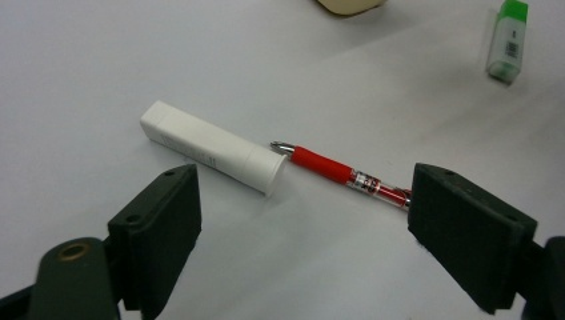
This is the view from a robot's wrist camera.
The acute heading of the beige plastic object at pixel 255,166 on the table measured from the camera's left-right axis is 26 degrees.
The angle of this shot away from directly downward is 31 degrees.
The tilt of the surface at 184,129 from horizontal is 5 degrees.
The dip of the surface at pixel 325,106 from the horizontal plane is 0 degrees.
